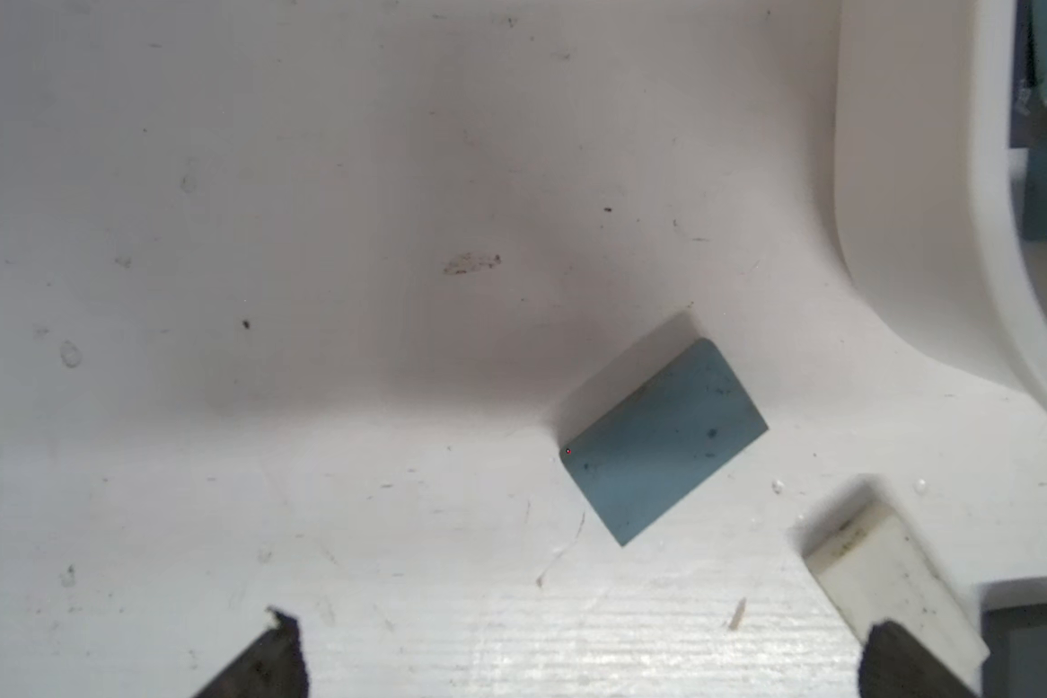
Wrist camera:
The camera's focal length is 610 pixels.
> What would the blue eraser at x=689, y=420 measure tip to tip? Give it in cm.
4.3cm
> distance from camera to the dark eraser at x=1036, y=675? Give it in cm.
15.2cm
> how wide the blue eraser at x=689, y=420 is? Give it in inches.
1.0in
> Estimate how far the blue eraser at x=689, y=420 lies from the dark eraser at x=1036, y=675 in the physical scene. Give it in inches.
4.3in
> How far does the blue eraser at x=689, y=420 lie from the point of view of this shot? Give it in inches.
5.5in
